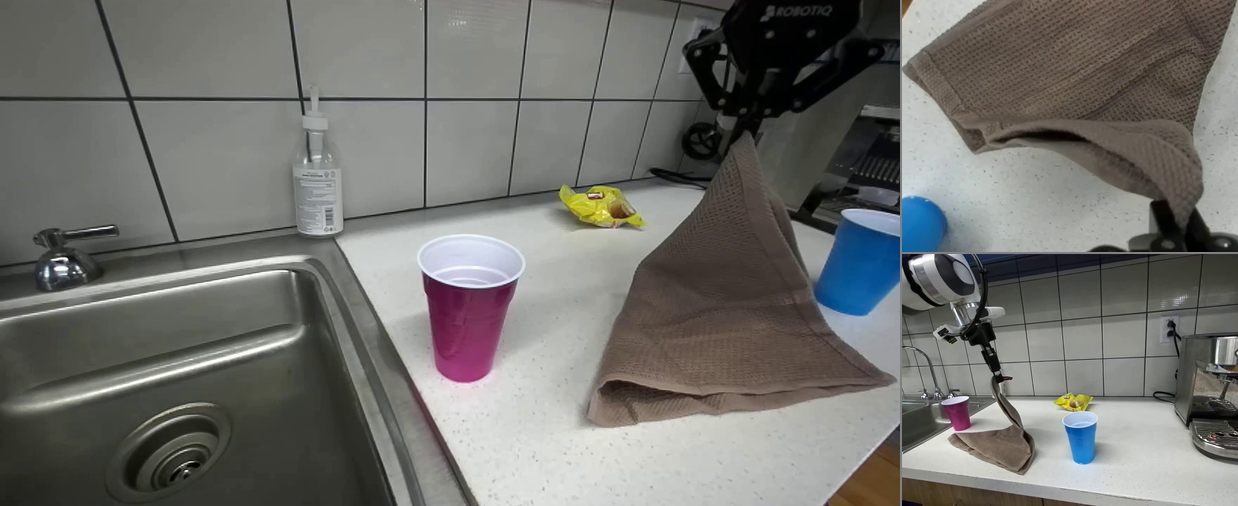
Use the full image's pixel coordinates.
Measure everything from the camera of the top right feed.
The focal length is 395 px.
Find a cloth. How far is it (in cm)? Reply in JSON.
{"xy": [1075, 64], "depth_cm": 31.8}
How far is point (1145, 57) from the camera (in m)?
0.318
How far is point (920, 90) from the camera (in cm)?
35.3
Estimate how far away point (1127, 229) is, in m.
0.428
